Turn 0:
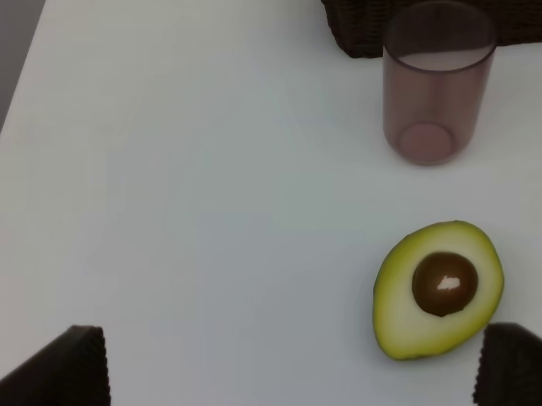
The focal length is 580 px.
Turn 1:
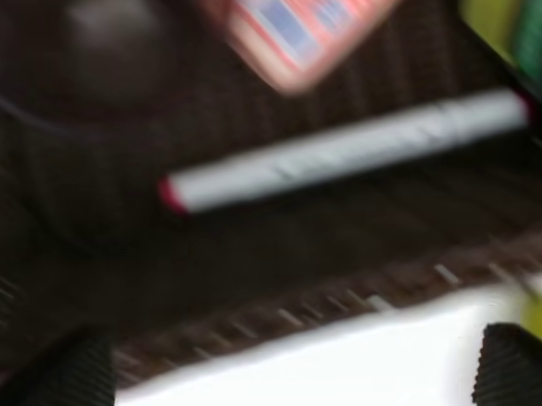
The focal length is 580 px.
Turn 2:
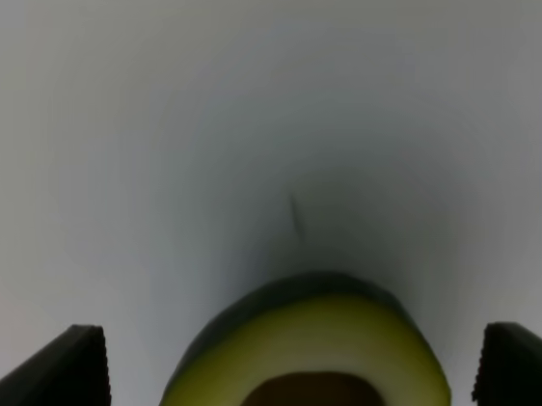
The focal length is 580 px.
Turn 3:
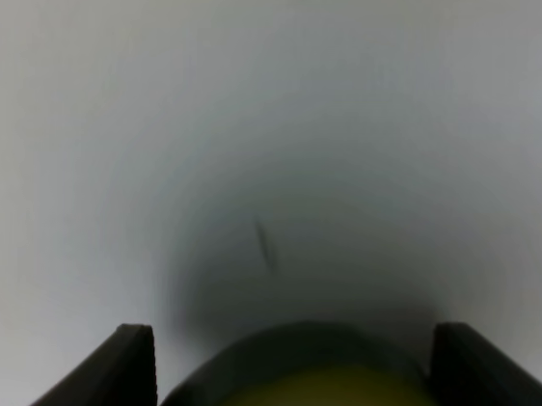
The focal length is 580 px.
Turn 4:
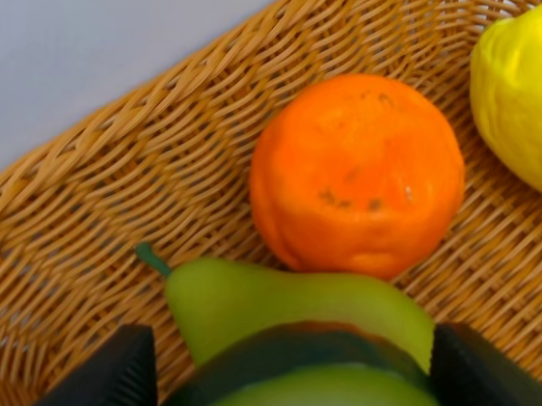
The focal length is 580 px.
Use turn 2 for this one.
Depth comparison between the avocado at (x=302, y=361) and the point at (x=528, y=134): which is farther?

point at (x=528, y=134)

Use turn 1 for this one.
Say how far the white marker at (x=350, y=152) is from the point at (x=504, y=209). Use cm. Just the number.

6.9

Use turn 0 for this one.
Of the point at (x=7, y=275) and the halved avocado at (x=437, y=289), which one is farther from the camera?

point at (x=7, y=275)

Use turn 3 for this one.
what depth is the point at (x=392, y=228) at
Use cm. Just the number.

12.1

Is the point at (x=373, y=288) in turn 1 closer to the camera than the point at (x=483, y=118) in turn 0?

yes

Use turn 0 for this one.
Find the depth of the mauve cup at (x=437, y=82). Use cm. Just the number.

31.6

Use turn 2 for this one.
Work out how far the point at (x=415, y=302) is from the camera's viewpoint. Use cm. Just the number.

16.3

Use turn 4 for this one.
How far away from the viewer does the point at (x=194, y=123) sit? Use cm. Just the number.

19.8

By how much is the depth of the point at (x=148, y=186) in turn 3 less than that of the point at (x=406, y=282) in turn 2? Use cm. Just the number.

3.8

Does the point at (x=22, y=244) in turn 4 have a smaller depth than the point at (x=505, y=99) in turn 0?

yes

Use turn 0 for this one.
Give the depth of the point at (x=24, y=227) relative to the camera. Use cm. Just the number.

39.3

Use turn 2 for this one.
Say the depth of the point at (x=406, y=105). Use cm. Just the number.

14.9

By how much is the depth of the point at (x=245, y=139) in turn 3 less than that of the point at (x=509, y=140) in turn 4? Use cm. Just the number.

8.8

